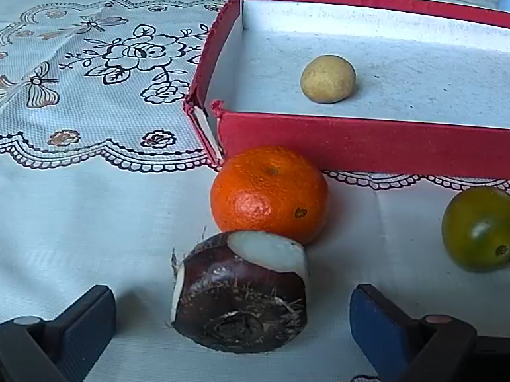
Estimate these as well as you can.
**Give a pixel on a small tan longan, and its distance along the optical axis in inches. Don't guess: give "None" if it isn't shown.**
(x=327, y=78), 10.6 inches

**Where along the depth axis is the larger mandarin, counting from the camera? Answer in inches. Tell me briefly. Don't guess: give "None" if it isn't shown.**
The camera is 6.9 inches from the larger mandarin.

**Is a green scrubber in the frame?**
no

